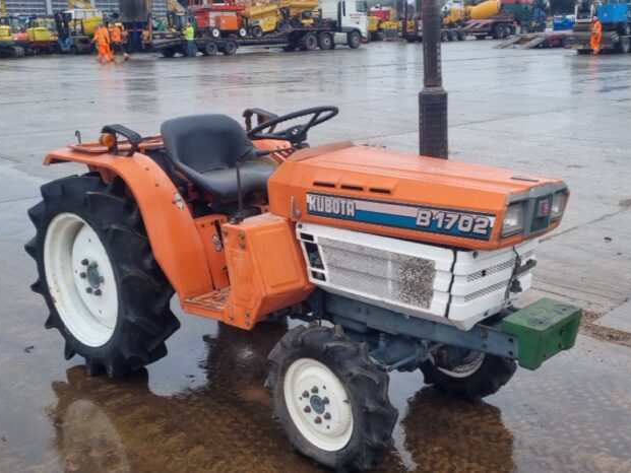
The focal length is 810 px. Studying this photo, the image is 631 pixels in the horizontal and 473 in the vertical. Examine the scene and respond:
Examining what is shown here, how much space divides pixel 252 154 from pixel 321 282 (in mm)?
929

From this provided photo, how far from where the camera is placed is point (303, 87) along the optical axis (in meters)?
19.5

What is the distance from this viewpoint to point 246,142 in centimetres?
436

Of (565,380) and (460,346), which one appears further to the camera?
(565,380)

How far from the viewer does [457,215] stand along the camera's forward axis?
2.91m

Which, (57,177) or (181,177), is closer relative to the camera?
(181,177)

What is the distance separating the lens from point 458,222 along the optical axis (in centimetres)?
291

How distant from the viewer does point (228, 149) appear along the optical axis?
14.1ft

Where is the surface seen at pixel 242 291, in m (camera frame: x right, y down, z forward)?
(-0.31, 0.23, 3.46)

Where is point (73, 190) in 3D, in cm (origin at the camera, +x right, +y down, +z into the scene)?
(-120, -23, 410)

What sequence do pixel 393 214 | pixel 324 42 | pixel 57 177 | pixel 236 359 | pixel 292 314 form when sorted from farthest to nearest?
pixel 324 42 > pixel 57 177 > pixel 236 359 > pixel 292 314 > pixel 393 214

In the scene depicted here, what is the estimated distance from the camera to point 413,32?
4743 cm

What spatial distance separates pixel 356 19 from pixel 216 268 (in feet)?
132

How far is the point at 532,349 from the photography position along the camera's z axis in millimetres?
2977

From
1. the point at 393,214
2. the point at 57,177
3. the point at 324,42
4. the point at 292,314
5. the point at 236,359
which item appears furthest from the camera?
the point at 324,42

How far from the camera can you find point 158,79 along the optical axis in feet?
76.0

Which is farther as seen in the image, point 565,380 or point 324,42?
point 324,42

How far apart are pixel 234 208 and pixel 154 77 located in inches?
822

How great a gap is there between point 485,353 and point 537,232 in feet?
2.31

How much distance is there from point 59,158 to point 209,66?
82.3 ft

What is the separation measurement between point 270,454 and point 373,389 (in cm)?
67

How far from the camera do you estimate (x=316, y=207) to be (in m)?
3.31

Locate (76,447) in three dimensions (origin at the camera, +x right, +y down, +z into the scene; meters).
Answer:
(-1.04, 0.92, 3.60)
